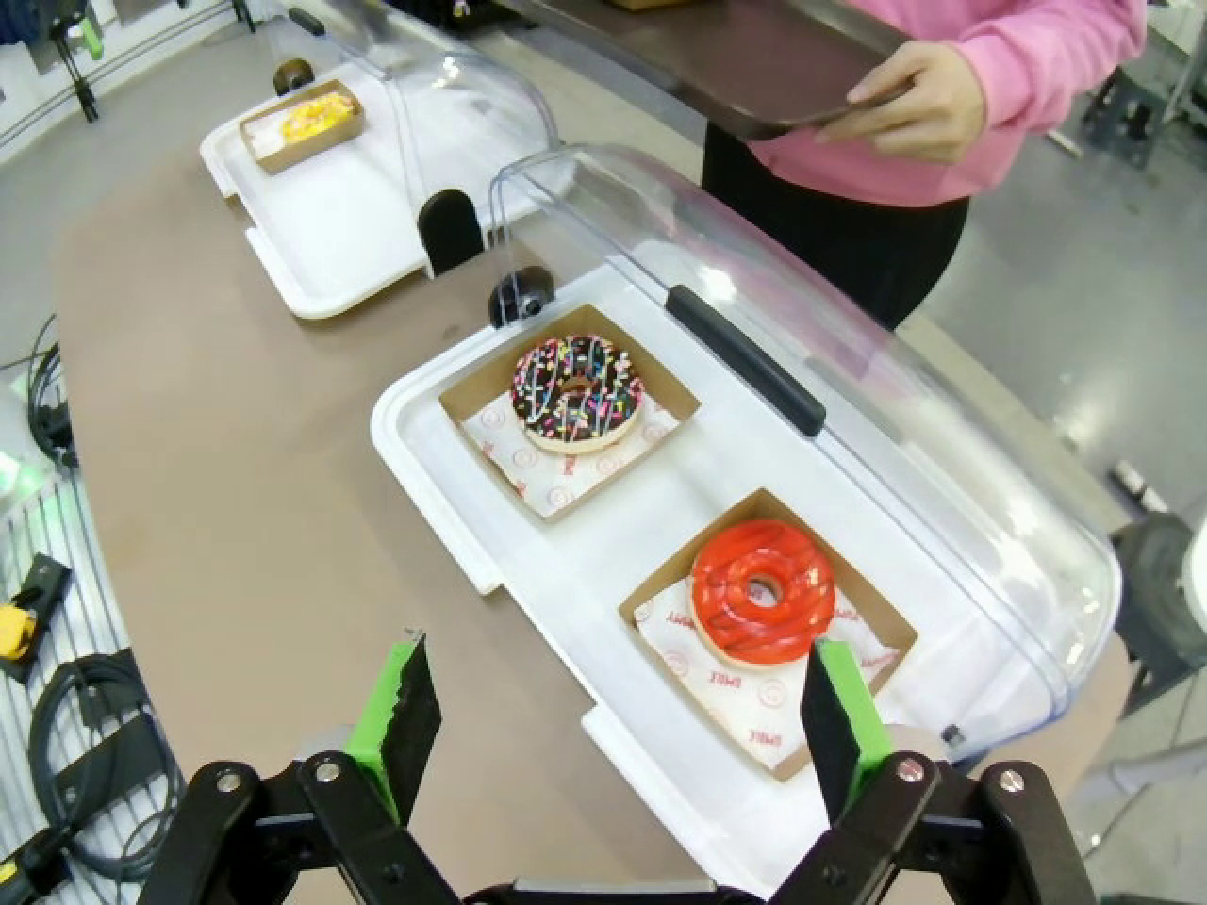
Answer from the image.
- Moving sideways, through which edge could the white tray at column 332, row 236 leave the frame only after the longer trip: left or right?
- right
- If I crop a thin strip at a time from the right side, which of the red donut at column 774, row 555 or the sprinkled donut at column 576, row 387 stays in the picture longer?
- the sprinkled donut
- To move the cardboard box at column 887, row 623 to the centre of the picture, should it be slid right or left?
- left
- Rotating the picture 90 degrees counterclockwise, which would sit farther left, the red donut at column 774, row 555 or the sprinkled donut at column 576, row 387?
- the sprinkled donut
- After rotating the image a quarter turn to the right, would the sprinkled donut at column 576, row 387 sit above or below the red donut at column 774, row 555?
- above
